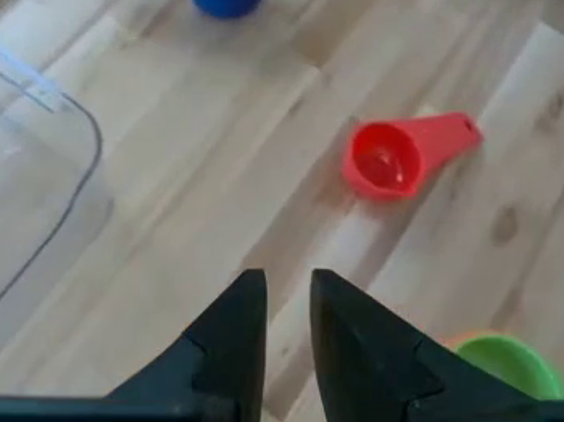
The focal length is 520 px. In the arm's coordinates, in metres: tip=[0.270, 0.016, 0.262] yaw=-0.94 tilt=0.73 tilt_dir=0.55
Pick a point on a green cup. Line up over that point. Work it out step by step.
Green cup: pixel (498, 353)
Where the gripper would land: (234, 374)
Offset right in the image: about 0.170 m
Offset up in the image: about 0.011 m
Image right, in the arm's axes = (cos(yaw), sin(yaw)) = (cos(-0.94), sin(-0.94)) = (0.590, -0.808)
Image up, in the arm's axes = (-sin(yaw), cos(yaw)) = (0.808, 0.590)
Move = offset right * image right + offset up * image up = 0.170 * (0.590, -0.808) + 0.011 * (0.808, 0.590) = (0.109, -0.131) m
New position = tip + move = (0.270, 0.016) + (0.109, -0.131) = (0.379, -0.115) m
Distance to move = sqrt(0.109^2 + (-0.131)^2) = 0.170 m
Lined up before the move (within 0.02 m)? 0.170 >= 0.02, so no
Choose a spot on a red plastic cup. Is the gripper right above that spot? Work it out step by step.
Red plastic cup: pixel (398, 150)
Where the gripper would land: (234, 374)
Offset right in the image: about 0.127 m
Offset up in the image: about 0.167 m
Image right, in the arm's axes = (cos(yaw), sin(yaw)) = (cos(-0.94), sin(-0.94)) = (0.590, -0.808)
Image up, in the arm's axes = (-sin(yaw), cos(yaw)) = (0.808, 0.590)
Move = offset right * image right + offset up * image up = 0.127 * (0.590, -0.808) + 0.167 * (0.808, 0.590) = (0.210, -0.004) m
New position = tip + move = (0.270, 0.016) + (0.210, -0.004) = (0.480, 0.012) m
Distance to move = sqrt(0.210^2 + (-0.004)^2) = 0.210 m
Lined up (within 0.02 m)? 0.210 >= 0.02, so no
